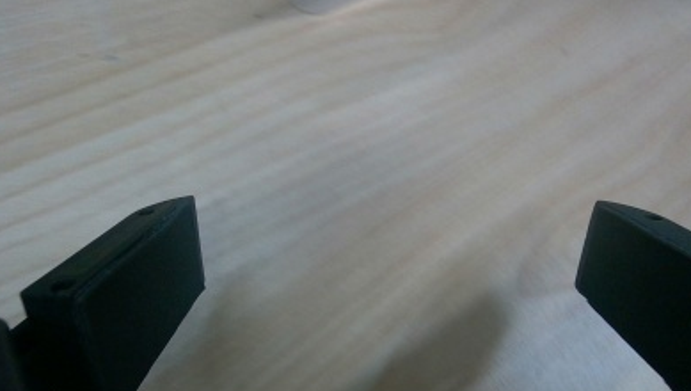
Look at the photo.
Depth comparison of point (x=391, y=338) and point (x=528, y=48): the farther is point (x=528, y=48).
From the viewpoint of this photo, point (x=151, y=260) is 72 mm away.
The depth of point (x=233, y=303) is 108 mm.
